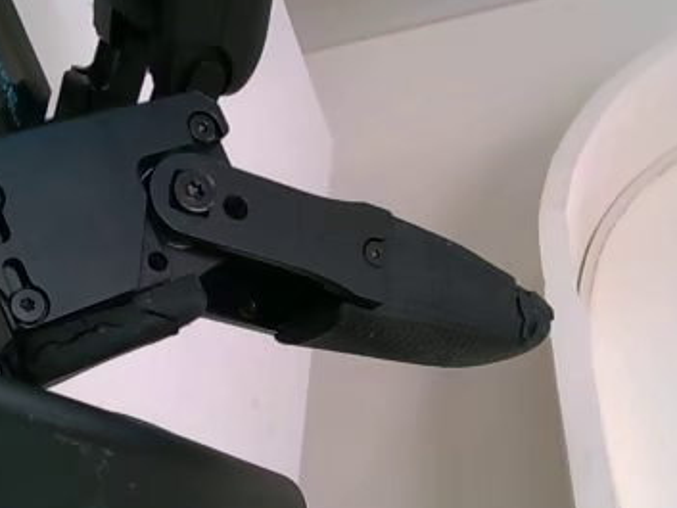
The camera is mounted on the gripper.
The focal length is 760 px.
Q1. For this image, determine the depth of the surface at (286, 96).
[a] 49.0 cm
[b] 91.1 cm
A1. b

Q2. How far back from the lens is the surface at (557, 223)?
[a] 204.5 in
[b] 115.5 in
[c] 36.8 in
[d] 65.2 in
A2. c

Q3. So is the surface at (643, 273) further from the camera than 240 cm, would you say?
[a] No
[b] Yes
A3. a

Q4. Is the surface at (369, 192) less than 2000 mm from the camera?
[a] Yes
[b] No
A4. a

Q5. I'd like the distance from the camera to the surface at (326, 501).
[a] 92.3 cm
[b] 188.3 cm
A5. a

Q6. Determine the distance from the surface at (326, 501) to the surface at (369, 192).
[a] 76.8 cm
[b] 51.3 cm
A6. b

